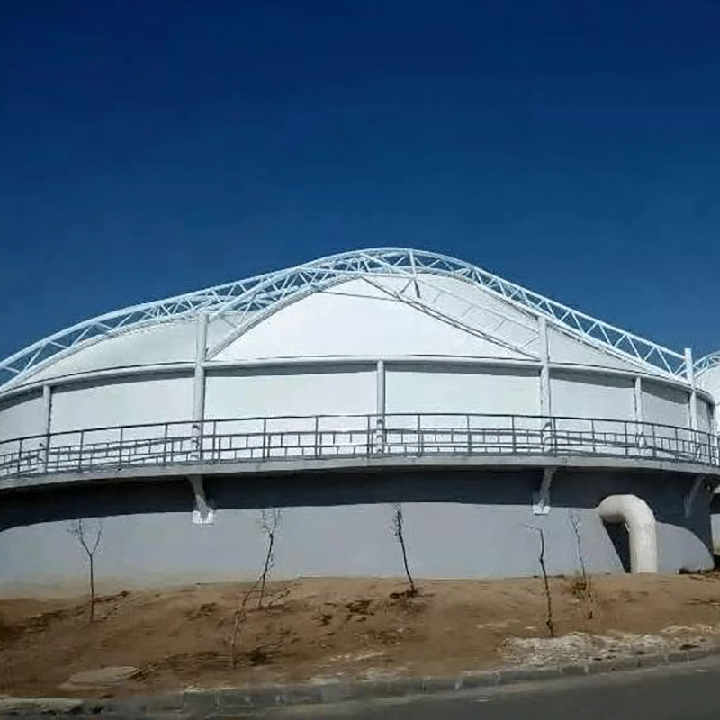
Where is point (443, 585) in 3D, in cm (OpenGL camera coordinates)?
(193, -523, -2216)

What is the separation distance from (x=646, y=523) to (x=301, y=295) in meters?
12.7

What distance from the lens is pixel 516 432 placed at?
26.2 meters

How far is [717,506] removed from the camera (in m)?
46.6

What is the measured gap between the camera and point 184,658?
1509cm

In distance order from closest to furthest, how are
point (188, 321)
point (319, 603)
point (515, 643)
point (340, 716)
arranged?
point (340, 716)
point (515, 643)
point (319, 603)
point (188, 321)

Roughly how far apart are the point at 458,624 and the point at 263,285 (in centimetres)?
1718

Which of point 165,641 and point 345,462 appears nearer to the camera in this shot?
point 165,641

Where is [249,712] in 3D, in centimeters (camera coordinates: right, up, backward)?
(-128, -408, -1107)

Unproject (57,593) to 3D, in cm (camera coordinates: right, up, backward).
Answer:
(-815, -628, -2569)

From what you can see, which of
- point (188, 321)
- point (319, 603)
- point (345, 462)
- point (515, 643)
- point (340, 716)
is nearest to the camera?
point (340, 716)

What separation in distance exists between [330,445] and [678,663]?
1306 cm

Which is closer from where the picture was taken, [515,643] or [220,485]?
[515,643]

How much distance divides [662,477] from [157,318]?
60.8 feet

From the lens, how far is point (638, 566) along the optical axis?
84.3 ft

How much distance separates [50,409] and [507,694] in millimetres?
20814

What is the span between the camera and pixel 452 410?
26781mm

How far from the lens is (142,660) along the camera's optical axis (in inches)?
599

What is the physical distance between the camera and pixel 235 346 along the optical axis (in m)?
28.1

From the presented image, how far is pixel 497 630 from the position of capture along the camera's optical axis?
1655 cm

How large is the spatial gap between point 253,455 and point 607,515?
32.2 feet

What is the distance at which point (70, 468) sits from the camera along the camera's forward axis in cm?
2655

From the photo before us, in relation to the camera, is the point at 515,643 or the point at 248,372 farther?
the point at 248,372
